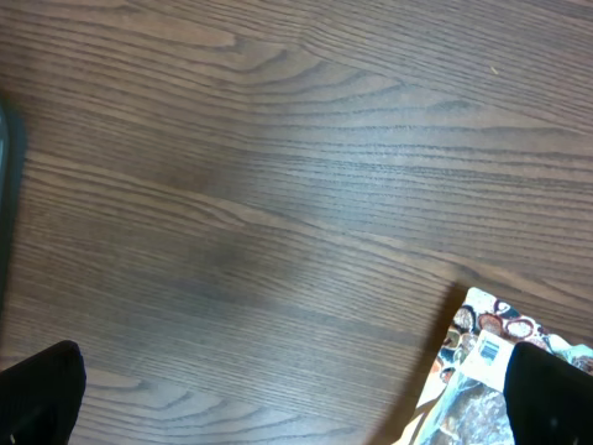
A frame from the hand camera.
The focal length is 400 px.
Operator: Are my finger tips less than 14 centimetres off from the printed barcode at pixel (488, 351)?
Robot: no
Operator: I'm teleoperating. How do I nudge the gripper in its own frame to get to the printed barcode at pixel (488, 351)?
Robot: 16.8 centimetres to the right, 17.1 centimetres down, 18.3 centimetres forward
